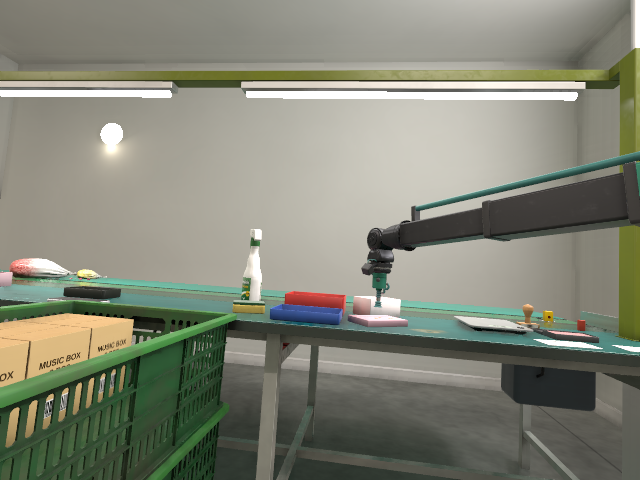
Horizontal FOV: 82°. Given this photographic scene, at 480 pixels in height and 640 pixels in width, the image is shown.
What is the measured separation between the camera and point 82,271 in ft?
6.497

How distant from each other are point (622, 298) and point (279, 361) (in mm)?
1041

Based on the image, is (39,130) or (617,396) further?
(39,130)

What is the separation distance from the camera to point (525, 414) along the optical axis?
1780mm

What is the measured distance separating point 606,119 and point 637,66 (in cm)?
200.2

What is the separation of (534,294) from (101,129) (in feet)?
14.011

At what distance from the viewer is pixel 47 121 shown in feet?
12.190

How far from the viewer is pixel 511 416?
243.3cm

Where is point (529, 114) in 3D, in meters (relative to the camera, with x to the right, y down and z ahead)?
(1.795, -1.075, 3.137)

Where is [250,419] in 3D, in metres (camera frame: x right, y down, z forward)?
(-0.401, 1.037, 2.114)

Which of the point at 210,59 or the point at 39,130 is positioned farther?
the point at 39,130

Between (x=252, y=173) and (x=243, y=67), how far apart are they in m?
1.041

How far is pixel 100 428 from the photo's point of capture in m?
0.492

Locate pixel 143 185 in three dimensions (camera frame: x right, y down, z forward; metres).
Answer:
(-1.700, -0.525, 3.526)

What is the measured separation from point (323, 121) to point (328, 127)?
0.245ft

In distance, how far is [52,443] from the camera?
1.361 ft

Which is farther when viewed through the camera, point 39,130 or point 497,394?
point 39,130

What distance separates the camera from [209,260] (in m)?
3.381

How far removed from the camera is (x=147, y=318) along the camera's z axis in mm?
985

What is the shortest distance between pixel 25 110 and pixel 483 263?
470.6 centimetres

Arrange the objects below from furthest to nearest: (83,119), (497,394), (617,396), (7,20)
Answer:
(83,119) → (7,20) → (497,394) → (617,396)

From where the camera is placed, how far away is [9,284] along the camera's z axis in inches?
54.58

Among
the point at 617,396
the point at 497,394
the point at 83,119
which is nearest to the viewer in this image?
the point at 617,396
